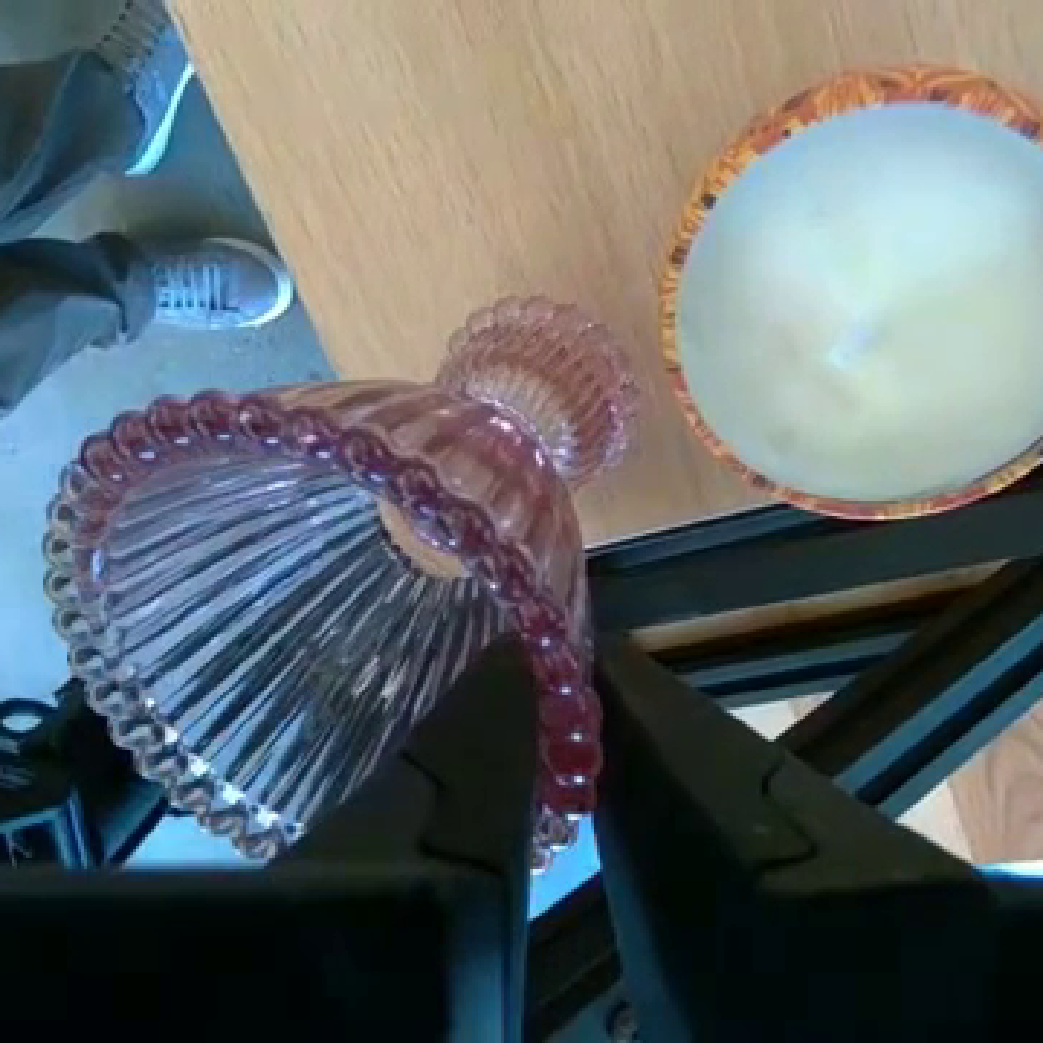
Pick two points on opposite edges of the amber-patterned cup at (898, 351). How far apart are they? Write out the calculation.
Real span ≈ 6.0 cm
Endpoints: (898, 68), (898, 517)
Apparent span = 517 - 68 = 449 px
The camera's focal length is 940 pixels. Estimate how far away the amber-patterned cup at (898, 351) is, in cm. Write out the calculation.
Depth = focal length × real span / apparent span = 940 × 6.0 / 449 = 12.6 cm
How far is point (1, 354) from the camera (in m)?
1.07
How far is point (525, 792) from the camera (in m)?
0.07
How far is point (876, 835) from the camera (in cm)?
6.2
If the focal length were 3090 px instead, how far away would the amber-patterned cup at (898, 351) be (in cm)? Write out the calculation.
Depth = focal length × real span / apparent span = 3090 × 6.0 / 449 = 41.3 cm
